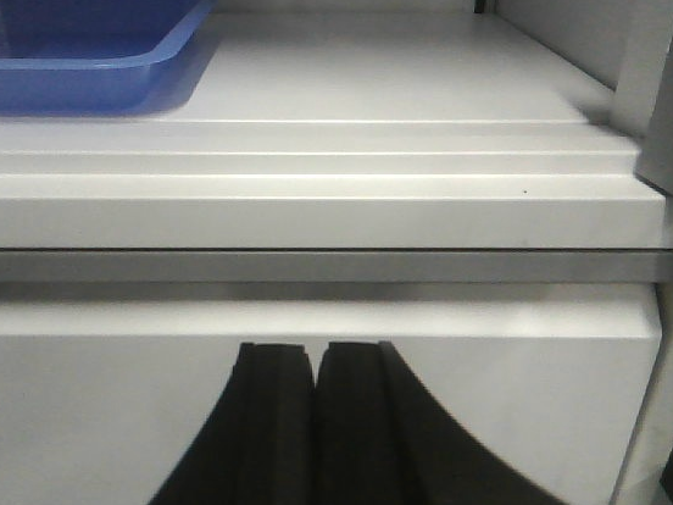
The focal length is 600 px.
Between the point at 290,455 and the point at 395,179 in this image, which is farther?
the point at 395,179

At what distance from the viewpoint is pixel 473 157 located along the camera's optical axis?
0.898 ft

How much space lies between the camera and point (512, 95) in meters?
0.363

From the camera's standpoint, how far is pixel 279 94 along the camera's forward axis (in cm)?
36.7

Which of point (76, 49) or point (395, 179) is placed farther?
point (76, 49)

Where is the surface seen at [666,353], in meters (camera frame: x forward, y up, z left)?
(0.286, -0.046, -0.150)

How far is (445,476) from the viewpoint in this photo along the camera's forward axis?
0.244 ft

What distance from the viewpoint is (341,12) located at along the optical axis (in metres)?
0.623

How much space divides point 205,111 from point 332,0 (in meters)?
0.355

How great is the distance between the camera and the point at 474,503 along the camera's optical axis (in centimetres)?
6.9

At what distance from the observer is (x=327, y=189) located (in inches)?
9.72

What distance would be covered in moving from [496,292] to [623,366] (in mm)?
68

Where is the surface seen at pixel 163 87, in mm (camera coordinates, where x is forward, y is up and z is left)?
(375, 105, 109)

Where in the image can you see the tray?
(110, 56)

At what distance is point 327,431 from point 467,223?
0.572 feet

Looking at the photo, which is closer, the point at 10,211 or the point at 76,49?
the point at 10,211

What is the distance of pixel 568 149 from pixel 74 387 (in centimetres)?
25.7

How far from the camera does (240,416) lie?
0.294 feet
